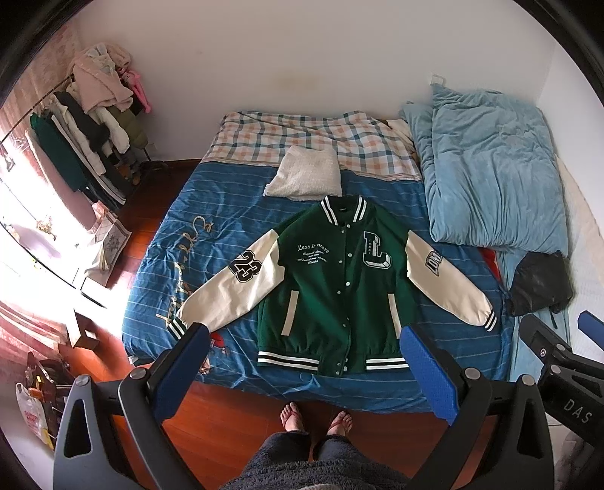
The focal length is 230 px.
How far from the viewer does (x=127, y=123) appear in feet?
3.280

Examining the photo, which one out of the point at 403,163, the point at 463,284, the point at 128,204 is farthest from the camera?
the point at 128,204

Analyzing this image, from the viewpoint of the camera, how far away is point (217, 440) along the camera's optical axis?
810 millimetres

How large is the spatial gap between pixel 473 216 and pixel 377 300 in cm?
49.0

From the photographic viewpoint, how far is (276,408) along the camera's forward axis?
90.2cm

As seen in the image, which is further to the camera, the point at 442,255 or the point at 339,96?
the point at 339,96

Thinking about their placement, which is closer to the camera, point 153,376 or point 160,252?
point 153,376

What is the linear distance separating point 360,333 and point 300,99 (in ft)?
4.091

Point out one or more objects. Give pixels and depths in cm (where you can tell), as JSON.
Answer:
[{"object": "crumpled light blue duvet", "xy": [491, 169], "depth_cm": 66.7}, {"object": "green varsity jacket", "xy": [332, 279], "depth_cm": 71.9}, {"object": "bed", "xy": [159, 241], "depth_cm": 79.7}, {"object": "white fluffy cushion", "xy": [306, 173], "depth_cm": 86.8}, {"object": "checked blanket", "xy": [310, 132], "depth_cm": 111.0}, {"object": "black bag", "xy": [540, 282]}]

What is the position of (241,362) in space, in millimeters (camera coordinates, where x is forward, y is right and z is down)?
(596, -168, 306)

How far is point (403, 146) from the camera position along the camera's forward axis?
958 mm

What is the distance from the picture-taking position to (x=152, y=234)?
1.448 meters

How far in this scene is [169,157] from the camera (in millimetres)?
1662

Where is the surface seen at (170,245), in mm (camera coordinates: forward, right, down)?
(796, -505, -36)

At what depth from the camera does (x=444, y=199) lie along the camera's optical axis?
0.732 meters

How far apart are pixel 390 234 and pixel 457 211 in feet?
0.914

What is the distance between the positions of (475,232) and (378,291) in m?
0.454

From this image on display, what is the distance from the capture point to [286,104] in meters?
1.170
